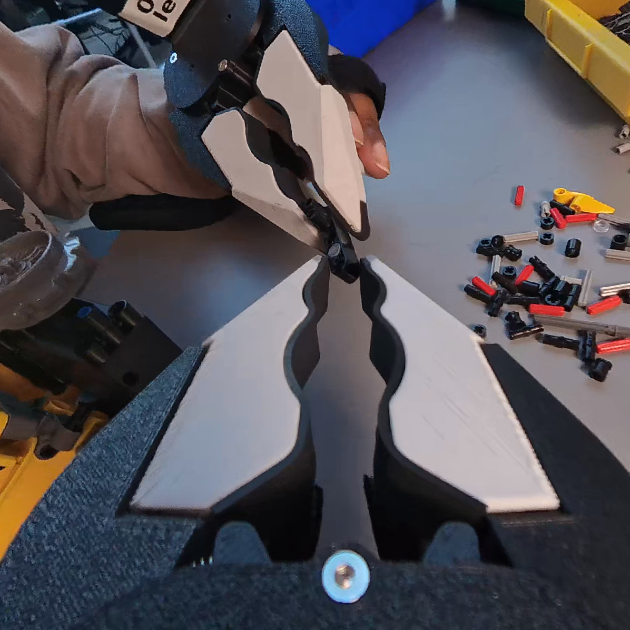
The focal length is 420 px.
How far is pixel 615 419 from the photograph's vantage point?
0.556 ft

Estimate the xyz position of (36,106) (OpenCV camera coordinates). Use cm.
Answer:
(-22.2, -17.0, 35.9)

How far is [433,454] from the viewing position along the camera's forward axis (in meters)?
0.070

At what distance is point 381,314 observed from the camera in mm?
104

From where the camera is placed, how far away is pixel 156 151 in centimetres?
35.9

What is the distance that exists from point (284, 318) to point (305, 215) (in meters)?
0.078

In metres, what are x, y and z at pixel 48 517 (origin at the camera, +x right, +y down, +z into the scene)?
(-0.038, 0.029, 0.066)

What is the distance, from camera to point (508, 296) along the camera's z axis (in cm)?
22.0

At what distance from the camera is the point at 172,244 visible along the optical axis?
365mm

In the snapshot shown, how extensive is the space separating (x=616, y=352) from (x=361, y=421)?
12.4 centimetres

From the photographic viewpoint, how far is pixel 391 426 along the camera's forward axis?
0.075 metres

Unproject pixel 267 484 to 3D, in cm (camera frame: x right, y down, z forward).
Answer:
(-0.7, 2.6, 6.8)

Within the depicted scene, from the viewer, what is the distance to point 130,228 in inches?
15.78

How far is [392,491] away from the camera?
7.5 centimetres
